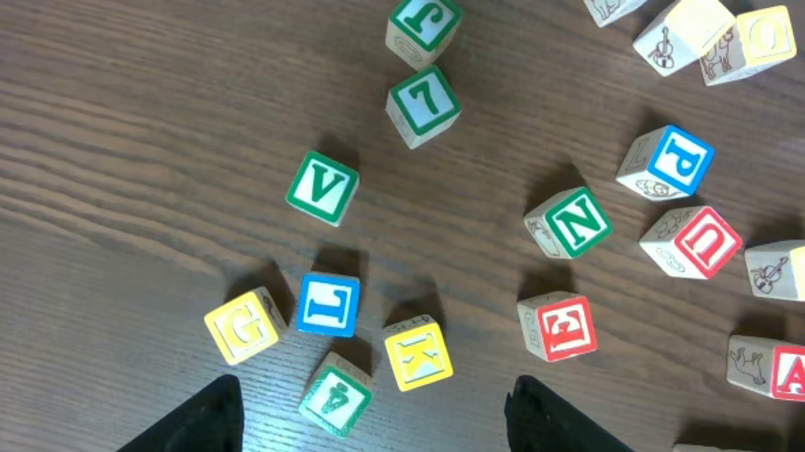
how much left or right till im lined up with the block seen at [425, 110]
[cm] Round it.
3 cm to the right

Gripper needs to go left or right to reach the yellow-faced cube seen at [247, 324]?
Left

Along the gripper's axis, how far is the yellow-faced cube seen at [247, 324] ahead of the jaws, in cm? Round it.
About 12 cm

In the gripper's camera frame: up or down to point at the block seen at [425, 110]?
Up

